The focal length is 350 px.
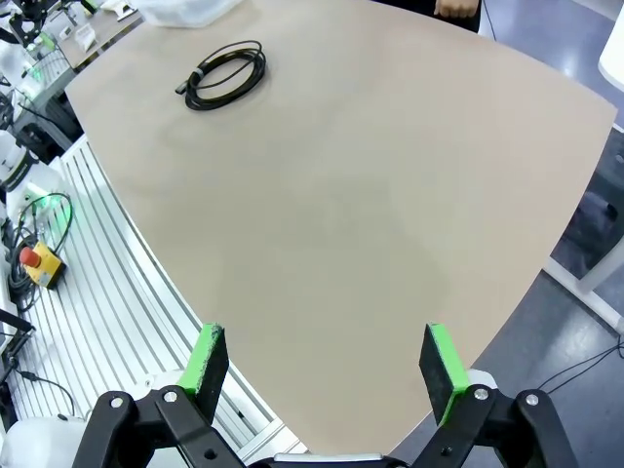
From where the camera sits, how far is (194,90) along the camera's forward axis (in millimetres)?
549

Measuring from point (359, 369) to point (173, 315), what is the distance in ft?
1.18

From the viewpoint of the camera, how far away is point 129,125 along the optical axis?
57.2 cm

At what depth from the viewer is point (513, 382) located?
0.96 metres

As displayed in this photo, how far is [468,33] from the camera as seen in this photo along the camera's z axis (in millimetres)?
477

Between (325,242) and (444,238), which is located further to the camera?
(325,242)

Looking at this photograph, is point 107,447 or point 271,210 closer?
point 107,447

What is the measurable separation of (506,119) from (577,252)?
1.05m

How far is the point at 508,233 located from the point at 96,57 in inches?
77.91

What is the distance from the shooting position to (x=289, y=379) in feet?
1.01

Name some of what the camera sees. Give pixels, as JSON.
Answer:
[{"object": "cable", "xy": [227, 74]}]

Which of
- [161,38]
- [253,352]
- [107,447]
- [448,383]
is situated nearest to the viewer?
[107,447]

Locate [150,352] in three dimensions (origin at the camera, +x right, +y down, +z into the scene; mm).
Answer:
(-266, 180, 513)

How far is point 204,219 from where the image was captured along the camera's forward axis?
41.7cm

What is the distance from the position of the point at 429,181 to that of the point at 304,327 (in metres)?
0.20

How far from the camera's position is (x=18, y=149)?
65.4 centimetres

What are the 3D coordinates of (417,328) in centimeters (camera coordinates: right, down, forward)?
(9.3, 7.7, 30.2)

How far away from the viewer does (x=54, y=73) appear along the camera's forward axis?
1445 millimetres
